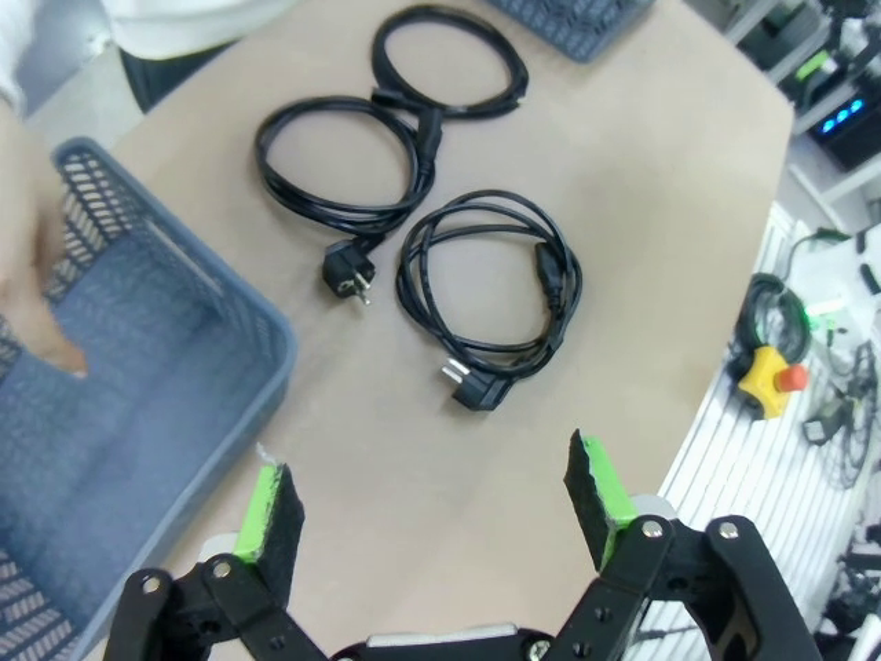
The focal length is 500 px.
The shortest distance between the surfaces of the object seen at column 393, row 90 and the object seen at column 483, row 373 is 0.08 m.
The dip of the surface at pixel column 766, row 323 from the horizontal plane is 13°.
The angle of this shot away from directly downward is 19°.
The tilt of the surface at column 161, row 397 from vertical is 89°.
